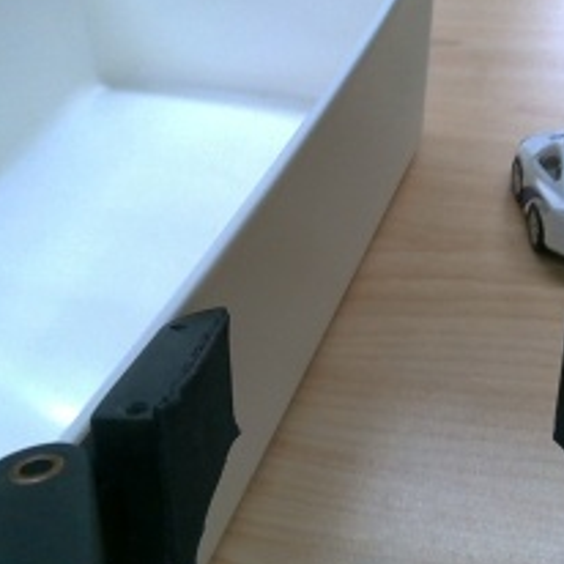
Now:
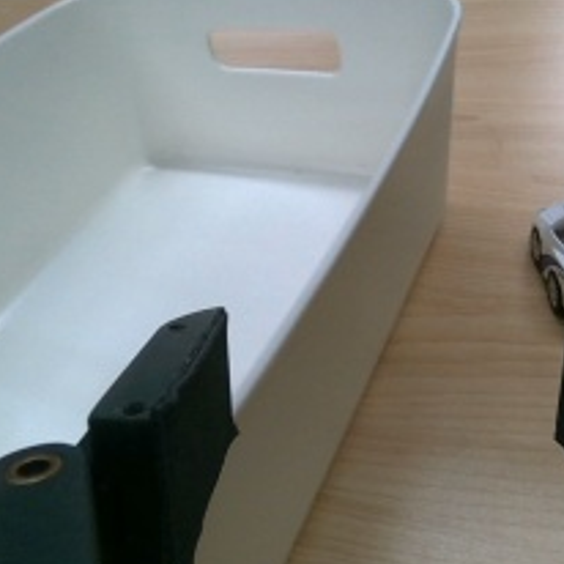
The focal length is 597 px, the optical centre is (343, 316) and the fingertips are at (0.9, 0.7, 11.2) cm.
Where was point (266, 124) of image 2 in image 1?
[228, 40]
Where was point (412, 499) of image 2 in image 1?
[374, 445]
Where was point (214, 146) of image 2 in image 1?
[173, 67]
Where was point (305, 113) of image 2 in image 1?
[269, 29]
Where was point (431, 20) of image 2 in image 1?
out of view
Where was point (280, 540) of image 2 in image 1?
[228, 488]
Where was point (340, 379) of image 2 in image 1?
[298, 314]
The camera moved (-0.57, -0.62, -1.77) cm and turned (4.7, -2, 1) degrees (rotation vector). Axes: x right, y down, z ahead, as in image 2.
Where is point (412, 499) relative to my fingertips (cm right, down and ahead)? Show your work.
Match in image 1: (374, 445)
Lens distortion: small
Without the rotation = (374, 445) rotated by (-4.7, 2, -1) degrees = (399, 497)
Disparity in x = 399 - 412 = -13 px
Pixels from centre = 399 - 343 = 56 px
Depth = (focal length * move right - pixels from centre * move ahead) / disparity = (597 * (-0.57) - 56 * (-1.77)) / (-13) = (-340.29 - (-99.12)) / (-13) = -241.17 / (-13) = 18.6 cm
Right of the camera = (x - centre x) * depth / focal length = (412 - 343) * 18.6 / 597 = 2.1 cm
Down from the camera = (y - centre y) * depth / focal length = (499 - 316) * 18.6 / 597 = 5.7 cm
From the fingertips = (right, down, depth) - fingertips = (2.1, 5.7, 18.6) - (0.9, 0.7, 11.2) = (1.2, 5.0, 7.4) cm
Would the fingertips close on that exact spot? no
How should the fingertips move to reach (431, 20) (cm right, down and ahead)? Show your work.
Match in image 1: out of view, so can't triangulate
Estimated depth ≈ 24.6 cm
Right of the camera = (x - centre x) * depth / focal length = (431 - 343) * 24.6 / 597 = 3.6 cm
Down from the camera = (y - centre y) * depth / focal length = (20 - 316) * 24.6 / 597 = -12.2 cm
From the fingertips = (right, down, depth) - fingertips = (3.6, -12.2, 24.6) - (0.9, 0.7, 11.2) = (2.7, -12.9, 13.4) cm
Would the fingertips close on that exact spot? no
